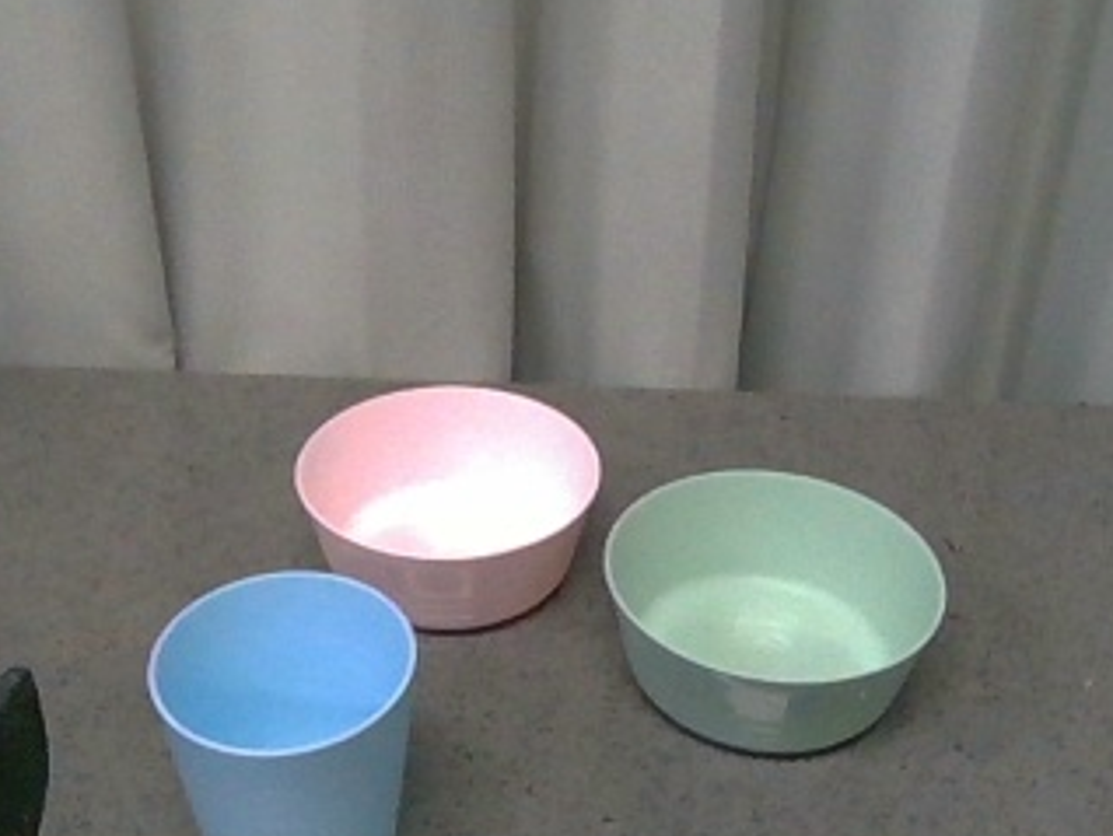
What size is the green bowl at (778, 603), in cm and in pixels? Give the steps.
Real span ≈ 11.7 cm
Opposite edges: (617, 612), (943, 612)
Apparent span = 943 − 617 = 326 px
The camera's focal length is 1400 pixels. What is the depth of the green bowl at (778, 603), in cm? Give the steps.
Distance from the camera = focal length × real span ÷ apparent span = 1400 × 11.7 ÷ 326 = 50.2 cm
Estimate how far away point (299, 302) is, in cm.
70.1
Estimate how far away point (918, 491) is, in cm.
62.1
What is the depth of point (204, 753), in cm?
37.6
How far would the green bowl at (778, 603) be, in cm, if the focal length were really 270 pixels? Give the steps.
Distance from the camera = focal length × real span ÷ apparent span = 270 × 11.7 ÷ 326 = 9.7 cm
